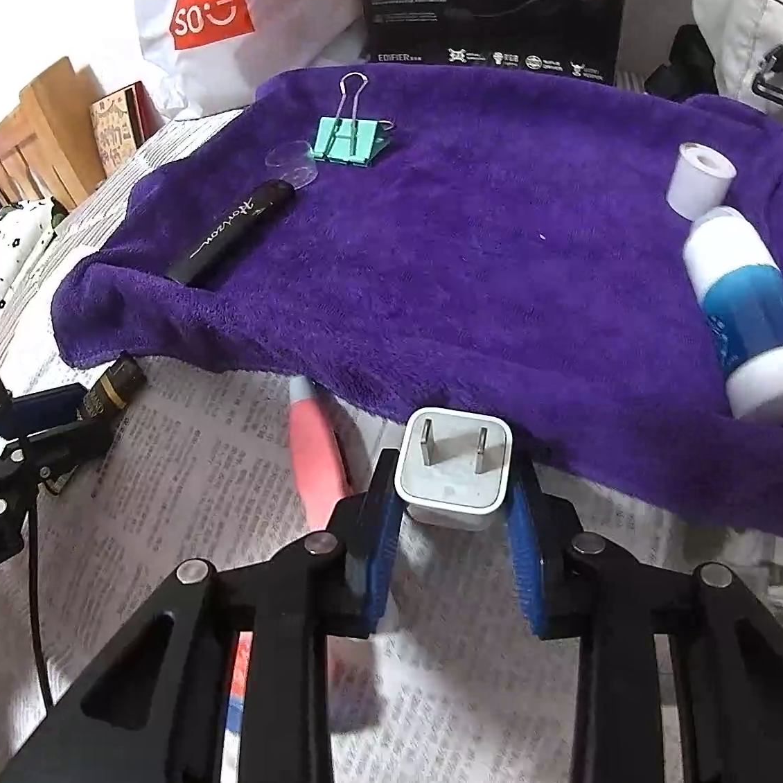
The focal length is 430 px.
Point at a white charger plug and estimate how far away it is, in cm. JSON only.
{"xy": [453, 472], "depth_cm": 10.2}
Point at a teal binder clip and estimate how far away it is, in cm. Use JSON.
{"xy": [348, 136], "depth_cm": 21.2}
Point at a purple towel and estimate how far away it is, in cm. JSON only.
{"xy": [480, 271], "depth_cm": 16.7}
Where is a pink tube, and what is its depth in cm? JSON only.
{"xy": [317, 444], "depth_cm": 12.4}
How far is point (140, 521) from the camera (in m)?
0.119
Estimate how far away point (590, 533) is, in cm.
8.0
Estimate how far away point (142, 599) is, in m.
0.101
